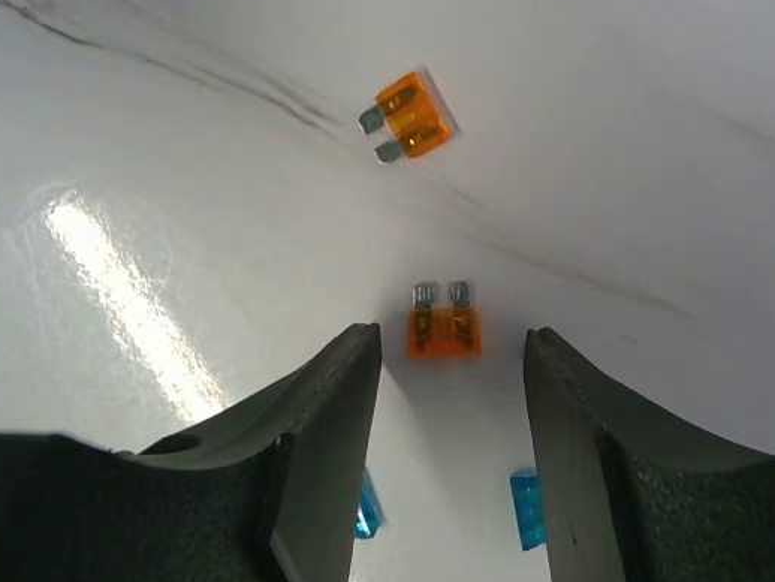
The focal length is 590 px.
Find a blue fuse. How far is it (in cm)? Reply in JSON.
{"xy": [525, 494], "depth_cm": 15.6}
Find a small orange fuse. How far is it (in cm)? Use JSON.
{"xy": [439, 331], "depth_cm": 15.3}
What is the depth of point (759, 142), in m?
0.145
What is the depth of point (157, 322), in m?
0.158
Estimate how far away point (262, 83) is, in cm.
15.0
